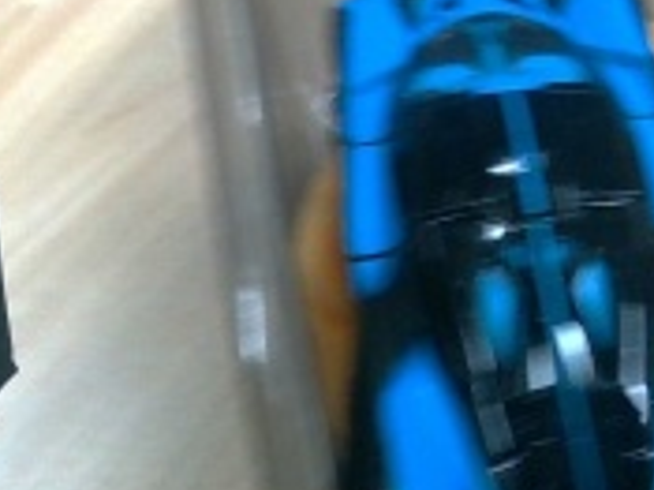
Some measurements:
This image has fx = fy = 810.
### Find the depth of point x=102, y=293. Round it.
0.27 m

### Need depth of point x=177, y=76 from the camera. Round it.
0.29 m

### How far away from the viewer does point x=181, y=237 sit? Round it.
0.27 m

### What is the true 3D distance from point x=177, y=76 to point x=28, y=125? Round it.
0.06 m

